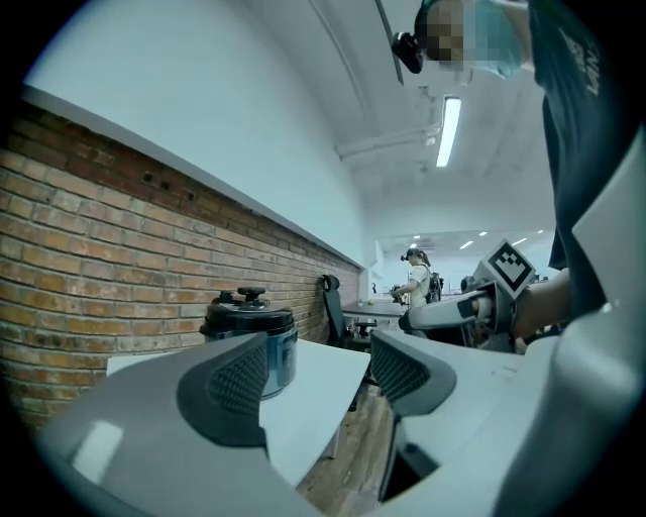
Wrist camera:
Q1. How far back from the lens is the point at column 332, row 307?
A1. I'd estimate 1.32 m.

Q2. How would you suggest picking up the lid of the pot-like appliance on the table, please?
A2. Grip the raised black knob on top firmly and lift it gently, taking care in case it is locked or hot.

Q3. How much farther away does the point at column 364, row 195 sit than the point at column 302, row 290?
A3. The gap is 1.97 m.

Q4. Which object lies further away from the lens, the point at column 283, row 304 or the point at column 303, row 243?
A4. I'd go with the point at column 303, row 243.

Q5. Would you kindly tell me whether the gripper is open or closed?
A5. The gripper is open, with a clear gap between its two jaws.

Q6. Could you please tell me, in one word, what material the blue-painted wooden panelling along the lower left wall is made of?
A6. Brick

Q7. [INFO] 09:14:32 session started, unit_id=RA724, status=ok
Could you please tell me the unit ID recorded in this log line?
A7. The unit ID is RA724.

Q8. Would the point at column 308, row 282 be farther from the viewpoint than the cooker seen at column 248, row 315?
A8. yes

